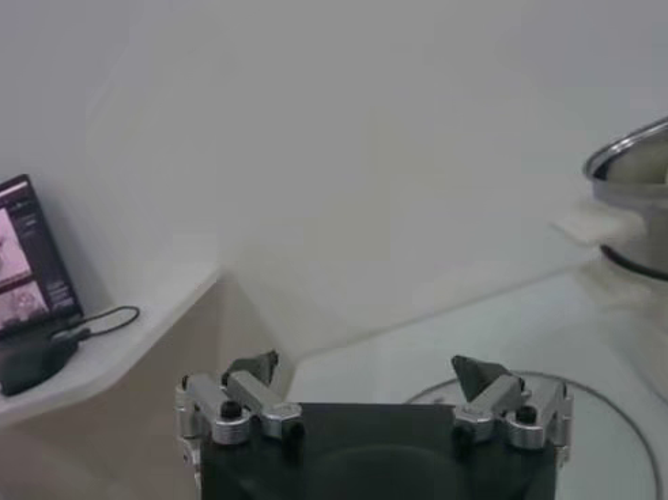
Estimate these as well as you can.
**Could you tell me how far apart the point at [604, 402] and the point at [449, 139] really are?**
402 mm

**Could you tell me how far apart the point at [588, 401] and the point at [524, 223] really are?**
313 mm

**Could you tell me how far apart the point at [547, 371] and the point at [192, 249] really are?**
569 mm

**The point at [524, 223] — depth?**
675 mm

